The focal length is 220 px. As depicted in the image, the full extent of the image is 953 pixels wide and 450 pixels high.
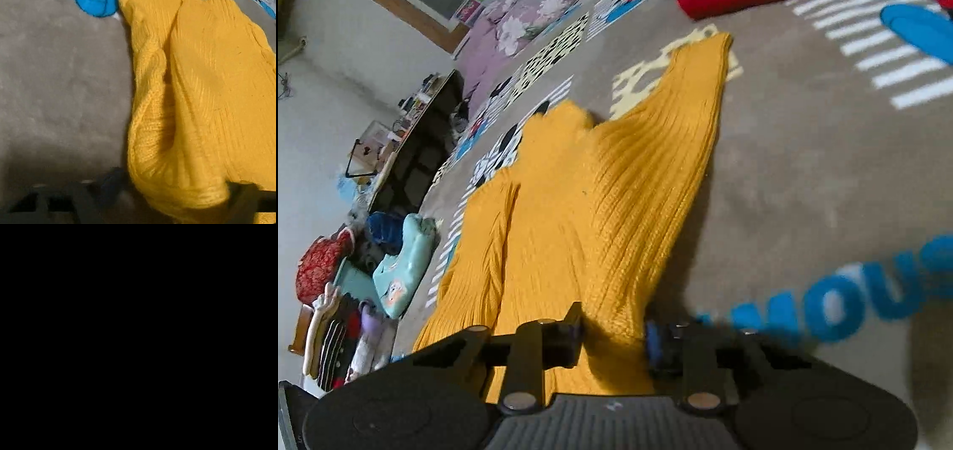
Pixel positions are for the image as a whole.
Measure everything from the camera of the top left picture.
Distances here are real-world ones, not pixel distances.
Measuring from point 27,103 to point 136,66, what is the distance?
0.327 ft

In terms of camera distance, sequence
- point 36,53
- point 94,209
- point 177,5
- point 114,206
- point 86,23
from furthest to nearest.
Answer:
point 177,5 > point 86,23 > point 36,53 > point 114,206 > point 94,209

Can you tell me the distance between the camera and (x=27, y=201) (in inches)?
3.21

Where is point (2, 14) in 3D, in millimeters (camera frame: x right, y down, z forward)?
(-145, -102, 174)

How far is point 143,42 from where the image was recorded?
0.199 m

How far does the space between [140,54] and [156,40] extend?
25 mm

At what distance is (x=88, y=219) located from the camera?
0.223 feet

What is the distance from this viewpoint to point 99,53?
19.8 centimetres

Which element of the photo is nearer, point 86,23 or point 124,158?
point 124,158

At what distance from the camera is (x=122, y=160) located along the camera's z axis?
6.37 inches

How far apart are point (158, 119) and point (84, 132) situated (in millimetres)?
57

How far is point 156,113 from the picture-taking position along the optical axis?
15.8 centimetres

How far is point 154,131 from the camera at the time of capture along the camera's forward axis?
5.92 inches

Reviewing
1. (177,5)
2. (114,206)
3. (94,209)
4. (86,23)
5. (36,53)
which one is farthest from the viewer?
(177,5)

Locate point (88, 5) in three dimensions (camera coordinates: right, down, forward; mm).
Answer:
(-60, -123, 223)

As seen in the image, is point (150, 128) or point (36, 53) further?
point (36, 53)

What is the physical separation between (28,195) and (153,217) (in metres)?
0.099

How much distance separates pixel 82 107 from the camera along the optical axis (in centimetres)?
16.9

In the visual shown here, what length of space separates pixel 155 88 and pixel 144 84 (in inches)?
0.45

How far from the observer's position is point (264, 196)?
0.249 feet

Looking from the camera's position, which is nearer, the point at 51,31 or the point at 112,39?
the point at 51,31

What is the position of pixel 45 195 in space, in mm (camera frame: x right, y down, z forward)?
(-42, 36, 84)

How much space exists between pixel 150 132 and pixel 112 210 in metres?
0.063
